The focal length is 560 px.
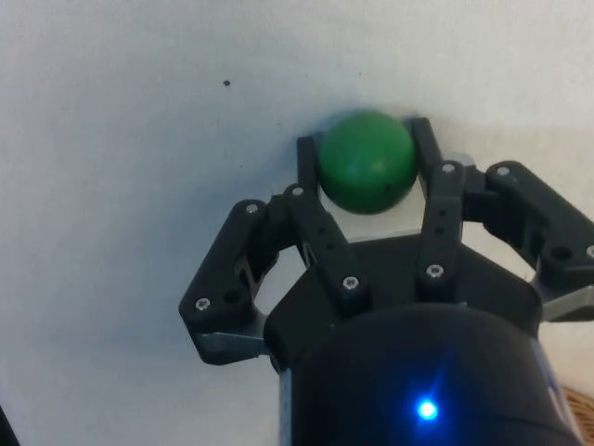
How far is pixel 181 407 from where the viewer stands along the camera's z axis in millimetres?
398

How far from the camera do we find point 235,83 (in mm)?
245

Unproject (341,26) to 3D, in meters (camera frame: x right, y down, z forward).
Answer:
(0.017, -0.083, 0.228)

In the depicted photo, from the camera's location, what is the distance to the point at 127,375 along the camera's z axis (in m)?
0.38

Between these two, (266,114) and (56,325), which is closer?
(266,114)

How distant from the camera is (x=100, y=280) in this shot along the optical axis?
321 mm

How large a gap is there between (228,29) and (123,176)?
0.301 ft

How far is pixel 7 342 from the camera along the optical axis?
0.36m

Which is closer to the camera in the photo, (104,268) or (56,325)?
(104,268)

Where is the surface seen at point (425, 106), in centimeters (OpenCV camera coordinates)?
(5.6, -5.6, 24.9)

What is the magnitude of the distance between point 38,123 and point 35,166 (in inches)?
0.98

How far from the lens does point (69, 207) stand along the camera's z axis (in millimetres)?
290

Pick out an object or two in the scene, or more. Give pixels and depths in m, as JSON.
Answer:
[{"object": "green ball", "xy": [368, 162], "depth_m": 0.227}]

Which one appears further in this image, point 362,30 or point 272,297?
point 272,297

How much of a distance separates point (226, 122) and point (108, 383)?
8.60 inches

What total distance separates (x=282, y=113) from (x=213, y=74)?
0.03 m

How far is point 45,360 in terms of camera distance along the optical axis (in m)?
0.37

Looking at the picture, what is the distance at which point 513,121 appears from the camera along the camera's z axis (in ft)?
0.83
